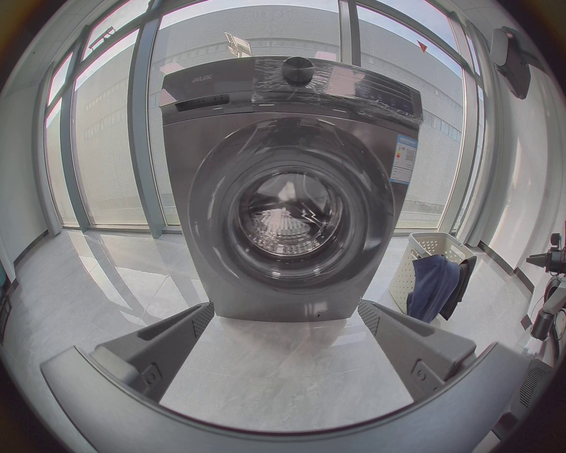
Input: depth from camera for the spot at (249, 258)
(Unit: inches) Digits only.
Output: 16.9
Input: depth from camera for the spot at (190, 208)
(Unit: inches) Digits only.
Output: 12.1
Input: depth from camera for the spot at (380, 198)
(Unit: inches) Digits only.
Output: 11.5
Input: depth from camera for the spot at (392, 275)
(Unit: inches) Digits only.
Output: 33.0
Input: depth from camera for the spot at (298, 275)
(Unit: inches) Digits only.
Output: 17.4
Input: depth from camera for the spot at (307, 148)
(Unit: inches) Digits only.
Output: 10.3
